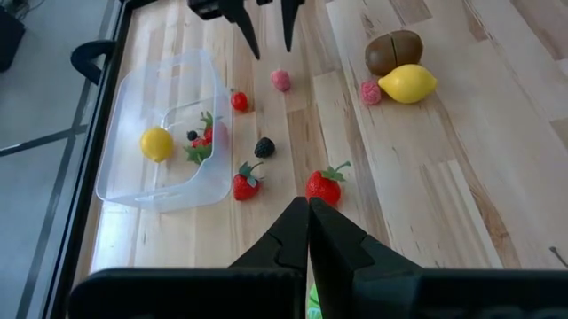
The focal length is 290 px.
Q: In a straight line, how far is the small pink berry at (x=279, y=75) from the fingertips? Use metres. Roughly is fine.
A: 0.31 metres
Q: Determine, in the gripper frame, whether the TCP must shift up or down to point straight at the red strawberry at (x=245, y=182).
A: down
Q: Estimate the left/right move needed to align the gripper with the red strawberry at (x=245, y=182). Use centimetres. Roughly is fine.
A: left: 6 centimetres
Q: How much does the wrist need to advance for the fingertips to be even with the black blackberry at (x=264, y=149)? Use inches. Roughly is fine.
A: 9 inches
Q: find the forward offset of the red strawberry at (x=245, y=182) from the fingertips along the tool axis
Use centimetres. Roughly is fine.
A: 21 centimetres
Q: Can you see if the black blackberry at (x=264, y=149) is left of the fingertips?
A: yep
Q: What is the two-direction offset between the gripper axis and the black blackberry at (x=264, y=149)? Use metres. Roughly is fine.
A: left: 0.04 metres; down: 0.05 metres
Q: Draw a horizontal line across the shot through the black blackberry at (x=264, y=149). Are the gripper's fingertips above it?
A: nope
